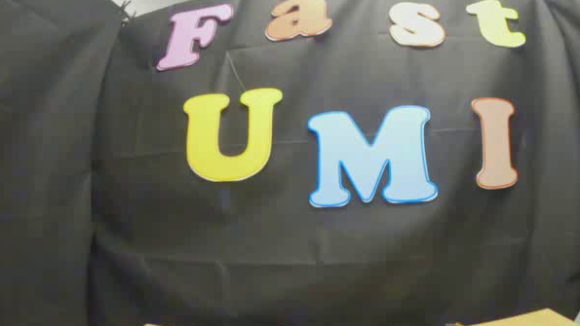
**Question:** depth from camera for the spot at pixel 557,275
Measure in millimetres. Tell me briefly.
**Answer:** The distance from the camera to the spot at pixel 557,275 is 545 millimetres.

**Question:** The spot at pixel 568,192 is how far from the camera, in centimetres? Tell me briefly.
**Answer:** From the lens, the spot at pixel 568,192 is about 57.7 centimetres away.

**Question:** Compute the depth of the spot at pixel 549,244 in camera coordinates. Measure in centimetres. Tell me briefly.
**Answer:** The depth of the spot at pixel 549,244 is 57.5 centimetres.

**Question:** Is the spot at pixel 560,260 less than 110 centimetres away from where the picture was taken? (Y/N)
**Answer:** Y

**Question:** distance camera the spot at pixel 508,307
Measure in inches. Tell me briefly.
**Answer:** From the viewpoint of this photo, the spot at pixel 508,307 is 23.6 inches away.

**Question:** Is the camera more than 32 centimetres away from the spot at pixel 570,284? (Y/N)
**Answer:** Y

